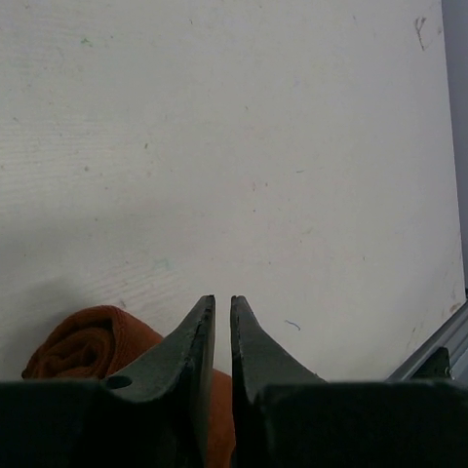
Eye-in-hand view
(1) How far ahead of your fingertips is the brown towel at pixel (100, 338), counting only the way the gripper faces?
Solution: ~0.009 m
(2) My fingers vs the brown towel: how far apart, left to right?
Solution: 0.065 m left
